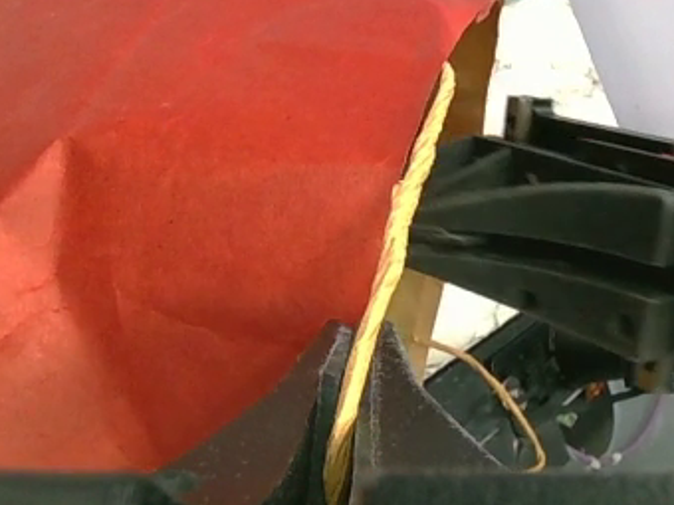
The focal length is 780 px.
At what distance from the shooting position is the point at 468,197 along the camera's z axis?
24.5 centimetres

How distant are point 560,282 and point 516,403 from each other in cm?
39.5

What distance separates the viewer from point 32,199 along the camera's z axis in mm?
172

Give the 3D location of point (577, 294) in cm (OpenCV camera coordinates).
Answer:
(7.4, 1.3, 23.6)

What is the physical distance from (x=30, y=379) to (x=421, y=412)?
3.77 inches

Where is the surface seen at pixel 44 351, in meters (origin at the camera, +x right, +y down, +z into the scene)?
(-0.059, 0.020, 0.161)

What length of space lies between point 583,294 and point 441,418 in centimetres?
15.4

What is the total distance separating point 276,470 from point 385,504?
0.155 feet

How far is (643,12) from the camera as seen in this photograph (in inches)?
31.82

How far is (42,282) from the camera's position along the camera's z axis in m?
0.166

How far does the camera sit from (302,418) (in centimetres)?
9.4

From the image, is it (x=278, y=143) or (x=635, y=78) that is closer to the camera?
(x=278, y=143)

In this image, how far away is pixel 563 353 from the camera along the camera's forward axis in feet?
2.118

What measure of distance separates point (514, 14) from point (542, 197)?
1.857ft

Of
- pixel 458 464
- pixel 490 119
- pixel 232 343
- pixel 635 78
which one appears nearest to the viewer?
pixel 458 464

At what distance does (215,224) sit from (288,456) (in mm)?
86

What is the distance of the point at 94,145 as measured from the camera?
0.175 metres

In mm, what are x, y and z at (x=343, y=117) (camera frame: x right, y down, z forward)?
(2, -29, 165)

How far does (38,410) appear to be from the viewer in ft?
0.518

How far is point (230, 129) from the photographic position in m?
0.169

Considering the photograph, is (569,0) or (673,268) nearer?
(673,268)

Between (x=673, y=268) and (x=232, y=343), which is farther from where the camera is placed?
(x=673, y=268)

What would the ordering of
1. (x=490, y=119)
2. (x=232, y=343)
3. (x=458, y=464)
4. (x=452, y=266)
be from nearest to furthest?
(x=458, y=464)
(x=232, y=343)
(x=452, y=266)
(x=490, y=119)
